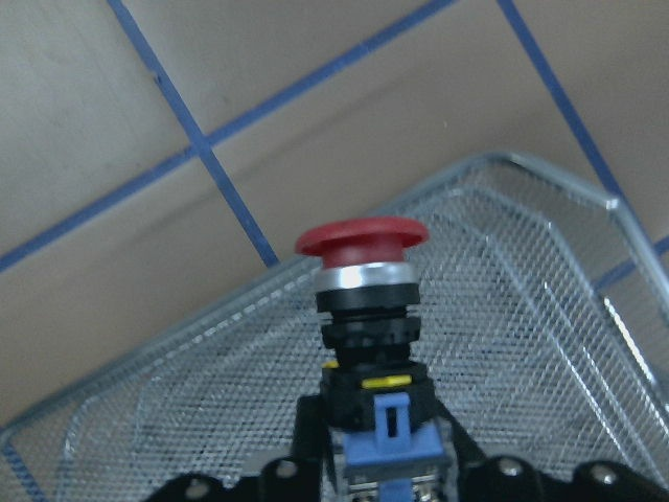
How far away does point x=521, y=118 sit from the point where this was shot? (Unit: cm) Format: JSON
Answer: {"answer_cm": 34.2}
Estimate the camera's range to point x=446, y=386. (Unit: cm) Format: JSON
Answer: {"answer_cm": 33.1}
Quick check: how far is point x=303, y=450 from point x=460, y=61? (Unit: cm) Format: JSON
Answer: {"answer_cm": 30.1}
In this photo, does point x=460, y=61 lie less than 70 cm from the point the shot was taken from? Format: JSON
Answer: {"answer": true}
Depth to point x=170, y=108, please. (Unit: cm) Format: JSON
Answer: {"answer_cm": 34.2}
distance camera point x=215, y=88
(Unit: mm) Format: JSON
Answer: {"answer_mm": 342}
